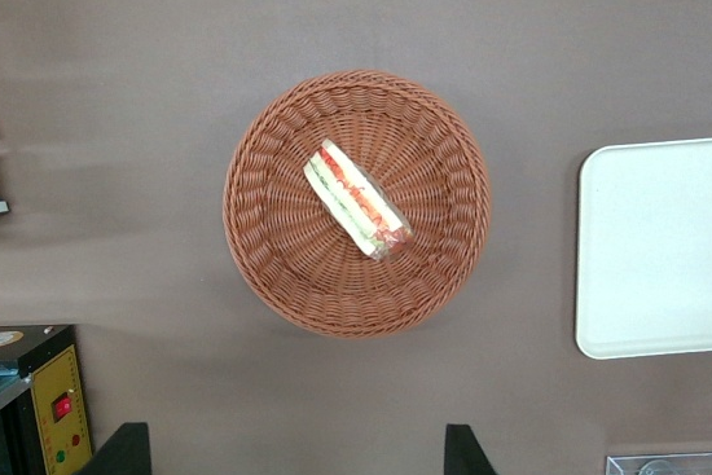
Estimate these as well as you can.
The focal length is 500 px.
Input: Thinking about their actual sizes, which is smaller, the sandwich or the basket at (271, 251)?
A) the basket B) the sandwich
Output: B) the sandwich
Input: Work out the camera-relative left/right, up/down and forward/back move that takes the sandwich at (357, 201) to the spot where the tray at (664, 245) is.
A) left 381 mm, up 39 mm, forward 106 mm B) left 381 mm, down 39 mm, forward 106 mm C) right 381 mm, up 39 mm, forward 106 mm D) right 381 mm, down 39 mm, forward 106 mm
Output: D) right 381 mm, down 39 mm, forward 106 mm
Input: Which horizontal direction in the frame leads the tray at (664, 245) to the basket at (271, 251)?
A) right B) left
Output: B) left
